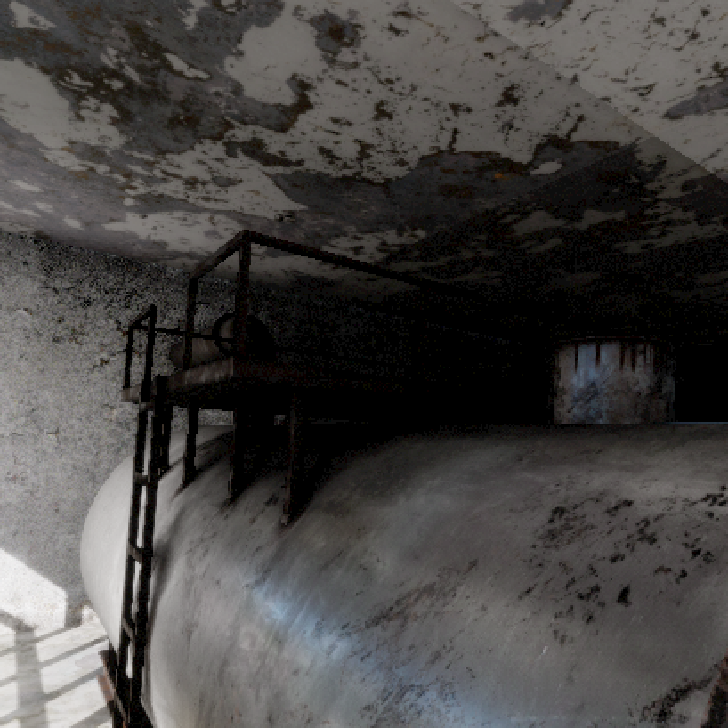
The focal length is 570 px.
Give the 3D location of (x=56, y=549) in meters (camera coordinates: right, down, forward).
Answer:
(-5.42, 3.38, 10.77)

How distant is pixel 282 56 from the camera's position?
17.7ft

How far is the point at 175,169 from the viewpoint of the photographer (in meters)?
7.89

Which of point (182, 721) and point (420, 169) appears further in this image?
point (420, 169)

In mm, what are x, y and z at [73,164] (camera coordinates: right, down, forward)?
(-3592, -2471, 8066)

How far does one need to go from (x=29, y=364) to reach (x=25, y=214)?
2.57m

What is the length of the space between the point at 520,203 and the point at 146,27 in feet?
15.2

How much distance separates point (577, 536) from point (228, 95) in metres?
5.69

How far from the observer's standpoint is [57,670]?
8702 mm

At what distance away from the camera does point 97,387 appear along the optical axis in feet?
37.4

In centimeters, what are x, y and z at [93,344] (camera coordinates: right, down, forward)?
(-492, -29, 1145)

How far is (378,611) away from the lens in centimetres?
226

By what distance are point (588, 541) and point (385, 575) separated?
94 centimetres

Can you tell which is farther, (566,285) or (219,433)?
(566,285)

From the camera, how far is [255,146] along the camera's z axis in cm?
705

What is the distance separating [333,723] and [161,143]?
6789mm

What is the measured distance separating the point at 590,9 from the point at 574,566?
4372 mm

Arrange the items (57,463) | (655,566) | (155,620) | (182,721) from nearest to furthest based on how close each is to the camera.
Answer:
(655,566) < (182,721) < (155,620) < (57,463)

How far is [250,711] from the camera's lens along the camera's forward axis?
105 inches

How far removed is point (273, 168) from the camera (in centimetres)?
753

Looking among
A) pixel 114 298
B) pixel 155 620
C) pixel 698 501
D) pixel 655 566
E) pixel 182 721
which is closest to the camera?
pixel 655 566

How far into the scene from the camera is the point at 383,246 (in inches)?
389

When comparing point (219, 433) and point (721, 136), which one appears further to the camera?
point (219, 433)
